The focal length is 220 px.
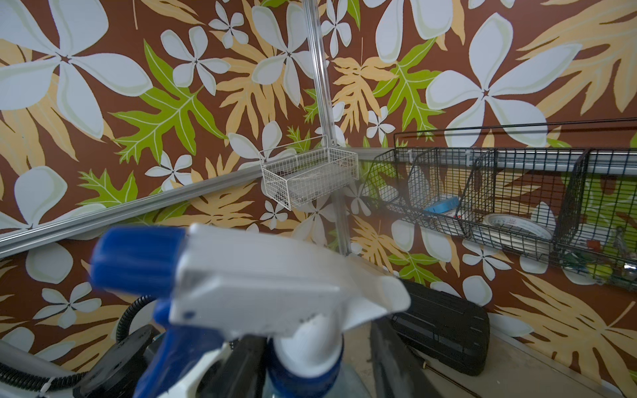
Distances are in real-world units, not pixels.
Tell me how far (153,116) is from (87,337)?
500mm

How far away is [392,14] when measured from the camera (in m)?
0.51

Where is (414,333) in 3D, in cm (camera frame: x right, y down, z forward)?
(21.6, 27.7, 49.4)

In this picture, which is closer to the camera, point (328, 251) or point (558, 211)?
point (328, 251)

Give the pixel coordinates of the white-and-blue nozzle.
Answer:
(261,286)

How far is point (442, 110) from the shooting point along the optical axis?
49.0 cm

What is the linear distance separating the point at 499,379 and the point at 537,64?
53.5 cm

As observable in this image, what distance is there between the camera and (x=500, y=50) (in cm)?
38.6

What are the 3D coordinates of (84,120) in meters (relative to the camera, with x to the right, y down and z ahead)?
(-0.475, -0.148, 0.454)

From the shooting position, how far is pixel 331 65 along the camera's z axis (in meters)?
0.72

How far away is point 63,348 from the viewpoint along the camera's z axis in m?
0.49

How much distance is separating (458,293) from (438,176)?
1.012 ft

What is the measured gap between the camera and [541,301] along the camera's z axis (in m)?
0.46

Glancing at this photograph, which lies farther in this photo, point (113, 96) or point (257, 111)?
point (257, 111)

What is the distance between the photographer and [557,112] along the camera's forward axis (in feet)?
1.16

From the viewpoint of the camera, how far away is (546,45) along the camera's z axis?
1.120 ft

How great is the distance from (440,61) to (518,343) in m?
0.60

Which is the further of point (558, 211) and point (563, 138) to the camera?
point (558, 211)
